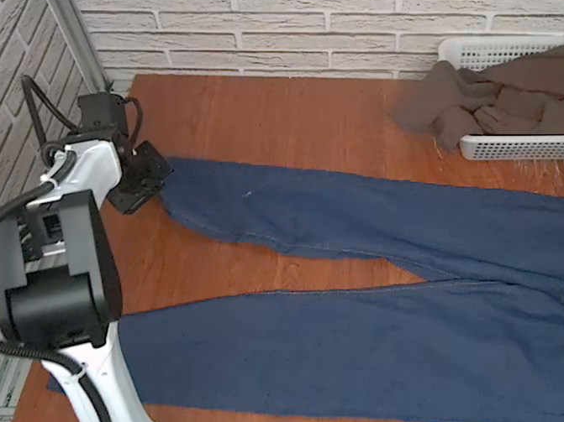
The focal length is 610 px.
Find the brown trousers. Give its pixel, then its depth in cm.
(508, 96), 117.8 cm
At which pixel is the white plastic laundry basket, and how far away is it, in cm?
(468, 55), 120.9 cm
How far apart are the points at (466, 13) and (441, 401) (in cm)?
69.3
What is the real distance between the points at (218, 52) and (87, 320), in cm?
75.6
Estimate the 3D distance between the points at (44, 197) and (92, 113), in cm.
27.7
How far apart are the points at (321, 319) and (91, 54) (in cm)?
69.6
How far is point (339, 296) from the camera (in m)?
0.946
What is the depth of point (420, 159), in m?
1.132
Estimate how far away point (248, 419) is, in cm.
83.7
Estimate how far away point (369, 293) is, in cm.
95.3
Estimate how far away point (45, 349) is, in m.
0.547
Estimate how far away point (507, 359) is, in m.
0.882
